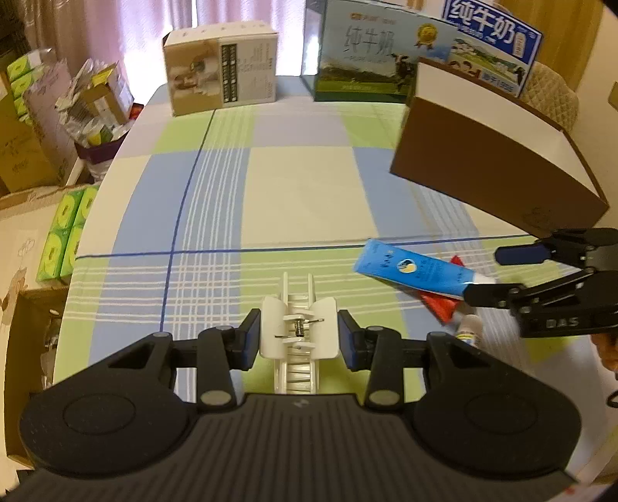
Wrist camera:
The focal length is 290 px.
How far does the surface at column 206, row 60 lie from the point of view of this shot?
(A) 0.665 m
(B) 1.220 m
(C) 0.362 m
(C)
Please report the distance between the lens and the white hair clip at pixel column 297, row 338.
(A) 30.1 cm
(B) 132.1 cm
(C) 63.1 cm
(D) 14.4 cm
(D)
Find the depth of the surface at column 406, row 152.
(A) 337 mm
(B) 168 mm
(A)
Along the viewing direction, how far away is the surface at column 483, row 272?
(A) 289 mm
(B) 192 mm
(A)
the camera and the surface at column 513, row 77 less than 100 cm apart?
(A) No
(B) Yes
(B)
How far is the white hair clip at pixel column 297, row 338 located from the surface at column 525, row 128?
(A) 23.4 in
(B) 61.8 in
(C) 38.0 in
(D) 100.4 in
(A)
